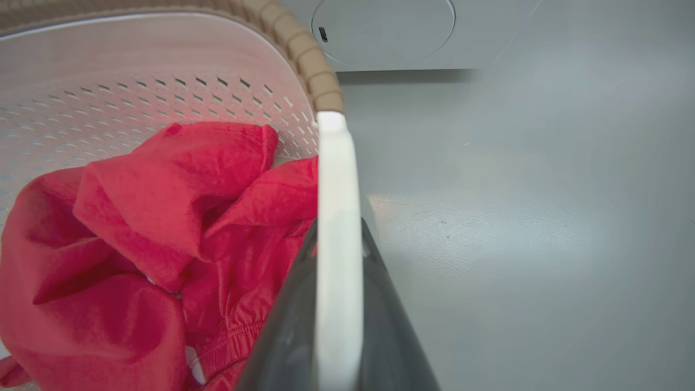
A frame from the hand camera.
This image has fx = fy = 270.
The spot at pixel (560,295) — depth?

Maybe 22.3 cm.

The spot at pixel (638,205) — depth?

Close to 21.4 cm.

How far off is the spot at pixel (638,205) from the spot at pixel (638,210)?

Best guess: 0.5 cm.

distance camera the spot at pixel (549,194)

Roughly 23.0 cm.

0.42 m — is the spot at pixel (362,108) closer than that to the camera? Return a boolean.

True

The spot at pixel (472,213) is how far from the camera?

Depth: 23.5 cm.

